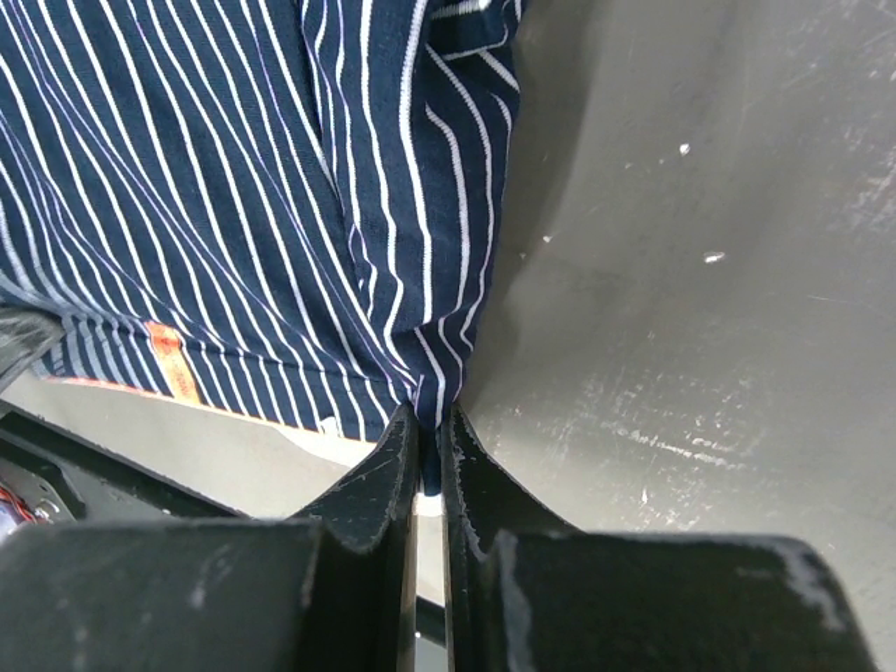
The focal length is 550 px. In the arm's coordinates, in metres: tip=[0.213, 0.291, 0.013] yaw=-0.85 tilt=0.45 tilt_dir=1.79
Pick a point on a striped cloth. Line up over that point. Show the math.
Striped cloth: pixel (262, 181)
Spot straight below the gripper: (438, 407)
Gap right in the image ≈ -0.035 m
Gap up in the image ≈ 0.063 m
Image right, in the arm's axes = (cos(yaw), sin(yaw)) = (cos(-0.85), sin(-0.85)) = (0.660, -0.751)
Image up, in the arm's axes = (-sin(yaw), cos(yaw)) = (0.751, 0.660)
Move = gap right * image right + gap up * image up = -0.035 * (0.660, -0.751) + 0.063 * (0.751, 0.660) = (0.024, 0.068) m
Target = tip + move = (0.213, 0.291) + (0.024, 0.068) = (0.237, 0.359) m
Distance to move = sqrt(0.024^2 + 0.068^2) = 0.072 m
Lined up before moving (within 0.02 m)? 0.072 >= 0.02, so no
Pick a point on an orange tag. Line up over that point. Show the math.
Orange tag: pixel (165, 339)
Spot straight below the gripper: (438, 407)
Gap right in the image ≈ -0.080 m
Gap up in the image ≈ 0.009 m
Image right, in the arm's axes = (cos(yaw), sin(yaw)) = (cos(-0.85), sin(-0.85)) = (0.660, -0.751)
Image up, in the arm's axes = (-sin(yaw), cos(yaw)) = (0.751, 0.660)
Move = gap right * image right + gap up * image up = -0.080 * (0.660, -0.751) + 0.009 * (0.751, 0.660) = (-0.046, 0.066) m
Target = tip + move = (0.213, 0.291) + (-0.046, 0.066) = (0.167, 0.357) m
Distance to move = sqrt((-0.046)^2 + 0.066^2) = 0.080 m
Lined up before moving (within 0.02 m)? 0.080 >= 0.02, so no
